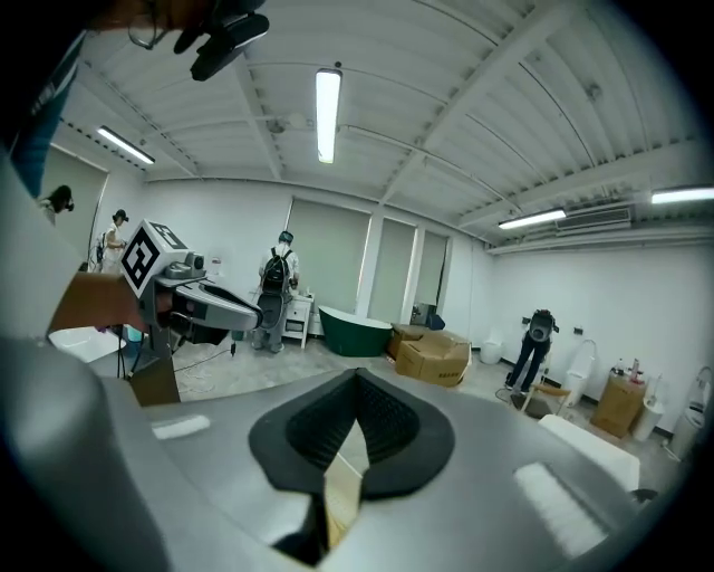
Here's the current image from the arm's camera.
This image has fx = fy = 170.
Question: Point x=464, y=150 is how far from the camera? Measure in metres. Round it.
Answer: Estimated at 1.52 m.

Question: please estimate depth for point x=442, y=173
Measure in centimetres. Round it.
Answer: Looks like 210 cm.

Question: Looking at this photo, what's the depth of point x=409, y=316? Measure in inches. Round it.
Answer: Looks like 137 in.

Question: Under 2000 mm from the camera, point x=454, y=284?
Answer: nope

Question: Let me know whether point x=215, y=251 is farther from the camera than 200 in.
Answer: nope

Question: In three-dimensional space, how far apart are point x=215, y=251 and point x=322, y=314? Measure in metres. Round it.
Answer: It's about 2.45 m.

